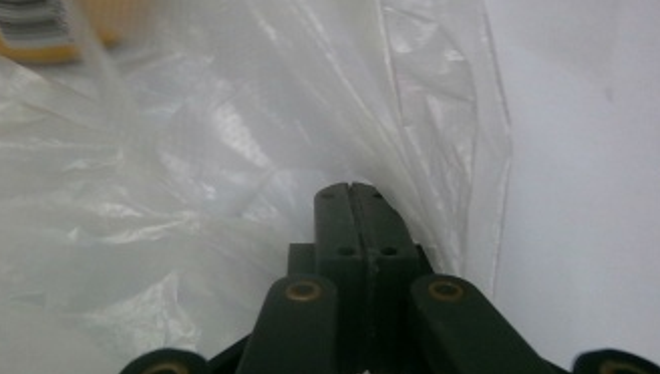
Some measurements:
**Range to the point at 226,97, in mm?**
About 111 mm

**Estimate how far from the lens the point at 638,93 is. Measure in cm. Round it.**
About 15 cm

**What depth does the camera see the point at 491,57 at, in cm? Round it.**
About 14 cm

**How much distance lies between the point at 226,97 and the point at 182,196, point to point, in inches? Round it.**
About 1 in

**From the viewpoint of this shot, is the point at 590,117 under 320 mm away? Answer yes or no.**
Yes

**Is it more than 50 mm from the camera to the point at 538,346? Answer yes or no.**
Yes

